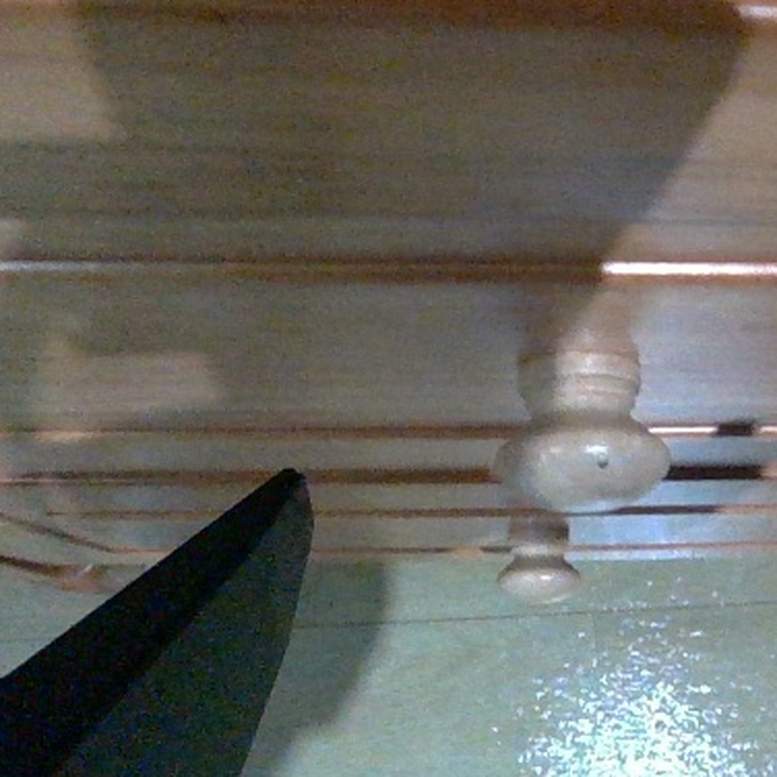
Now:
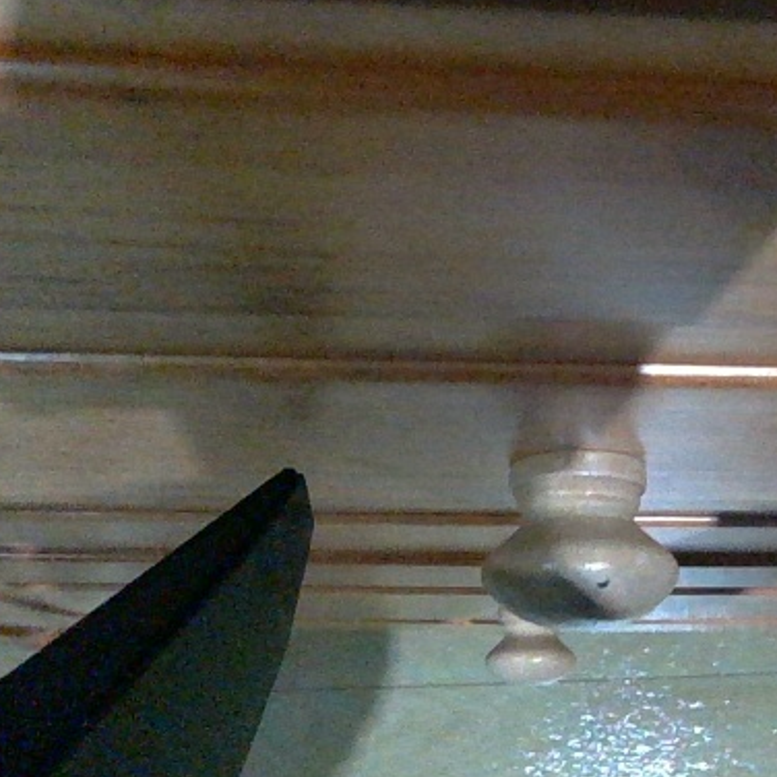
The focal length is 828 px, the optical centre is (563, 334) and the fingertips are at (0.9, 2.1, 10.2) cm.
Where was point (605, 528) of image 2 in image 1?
[604, 419]
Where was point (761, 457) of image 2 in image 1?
[743, 358]
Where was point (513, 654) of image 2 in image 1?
[522, 573]
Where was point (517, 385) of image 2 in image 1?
[517, 292]
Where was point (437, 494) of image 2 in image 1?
[446, 405]
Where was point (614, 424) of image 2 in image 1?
[608, 323]
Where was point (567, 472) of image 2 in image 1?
[568, 369]
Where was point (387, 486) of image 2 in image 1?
[398, 396]
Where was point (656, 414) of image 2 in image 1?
[643, 312]
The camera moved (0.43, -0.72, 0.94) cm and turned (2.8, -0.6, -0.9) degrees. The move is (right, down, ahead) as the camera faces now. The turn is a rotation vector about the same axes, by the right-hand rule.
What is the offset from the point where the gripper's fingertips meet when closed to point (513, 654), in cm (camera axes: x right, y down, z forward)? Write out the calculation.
Match in image 1: (522, 573)
Lens distortion: small
Corrected for the turn = (522, 573) rotated by (-2.8, 0.6, 0.9) degrees = (526, 617)
Shift in y = 617 - 654 = -37 px
Pixels from centre = 617 - 334 = 283 px
Depth = (focal length * move down - pixels from centre * move ahead) / shift = (828 * (-0.72) - 283 * 0.94) / (-37) = (-596.16 - 266.02) / (-37) = -862.18 / (-37) = 23.3 cm
Right of the camera = (x - centre x) * depth / focal length = (513 - 563) * 23.3 / 828 = -1.4 cm
Down from the camera = (y - centre y) * depth / focal length = (654 - 334) * 23.3 / 828 = 9.0 cm
Offset = (right, down, depth) - fingertips = (-1.4, 9.0, 23.3) - (0.9, 2.1, 10.2) = (-2.3, 6.9, 13.1) cm
Between the fingers? no
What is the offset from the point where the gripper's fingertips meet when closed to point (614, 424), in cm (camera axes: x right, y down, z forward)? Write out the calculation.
Match in image 1: (608, 323)
Lens distortion: small
Corrected for the turn = (608, 323) rotated by (-2.8, 0.6, 0.9) degrees = (617, 364)
Shift in y = 364 - 424 = -60 px
Pixels from centre = 364 - 334 = 30 px
Depth = (focal length * move down - pixels from centre * move ahead) / shift = (828 * (-0.72) - 30 * 0.94) / (-60) = (-596.16 - 28.2) / (-60) = -624.36 / (-60) = 10.4 cm
Right of the camera = (x - centre x) * depth / focal length = (614 - 563) * 10.4 / 828 = 0.6 cm
Down from the camera = (y - centre y) * depth / focal length = (424 - 334) * 10.4 / 828 = 1.1 cm
Offset = (right, down, depth) - fingertips = (0.6, 1.1, 10.4) - (0.9, 2.1, 10.2) = (-0.3, -1.0, 0.2) cm
Between the fingers? maybe
